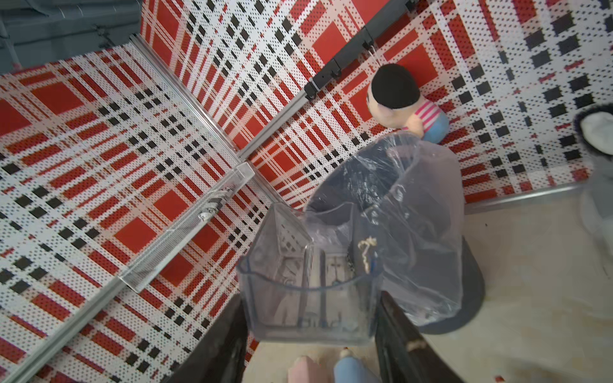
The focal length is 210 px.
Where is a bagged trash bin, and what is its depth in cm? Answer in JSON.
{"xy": [401, 178], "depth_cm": 27.1}
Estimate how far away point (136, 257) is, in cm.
59.1
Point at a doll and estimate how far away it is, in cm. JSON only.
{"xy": [401, 109], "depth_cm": 39.3}
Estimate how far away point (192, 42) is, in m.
0.651
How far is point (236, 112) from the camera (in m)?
0.744
